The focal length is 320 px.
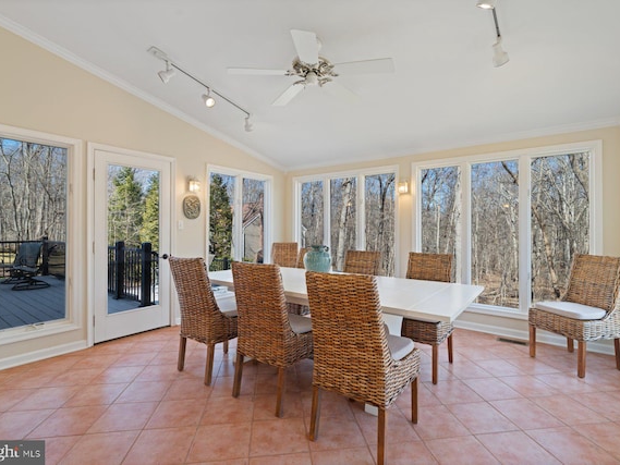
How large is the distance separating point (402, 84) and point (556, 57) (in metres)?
1.17

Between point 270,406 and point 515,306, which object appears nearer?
point 270,406

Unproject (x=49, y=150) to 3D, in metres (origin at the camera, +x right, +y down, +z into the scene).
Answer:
(-2.60, -0.82, 3.31)

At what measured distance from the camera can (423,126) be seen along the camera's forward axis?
3724 millimetres

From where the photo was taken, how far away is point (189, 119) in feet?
14.2

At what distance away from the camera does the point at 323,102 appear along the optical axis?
3562mm

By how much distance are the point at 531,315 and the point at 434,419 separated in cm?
169

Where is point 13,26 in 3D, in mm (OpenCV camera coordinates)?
(-2627, -1829, 2947)

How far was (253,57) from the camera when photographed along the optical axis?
2943 mm

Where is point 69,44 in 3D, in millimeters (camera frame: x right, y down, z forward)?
(-2295, -1800, 3155)

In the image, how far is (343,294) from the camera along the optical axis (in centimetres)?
166

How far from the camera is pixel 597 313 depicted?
2.72 m

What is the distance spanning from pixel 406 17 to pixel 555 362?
3.21 m

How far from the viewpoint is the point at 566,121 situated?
3230mm

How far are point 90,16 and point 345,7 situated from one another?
2167 millimetres

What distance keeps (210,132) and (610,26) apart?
420 cm

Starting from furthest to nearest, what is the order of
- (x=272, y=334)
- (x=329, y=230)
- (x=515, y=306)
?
(x=329, y=230) > (x=515, y=306) > (x=272, y=334)

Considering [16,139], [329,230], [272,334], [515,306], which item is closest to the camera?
[272,334]

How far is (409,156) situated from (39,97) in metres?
4.11

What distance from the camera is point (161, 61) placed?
3.26 meters

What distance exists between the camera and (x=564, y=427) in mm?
1983

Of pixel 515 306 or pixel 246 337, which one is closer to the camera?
pixel 246 337
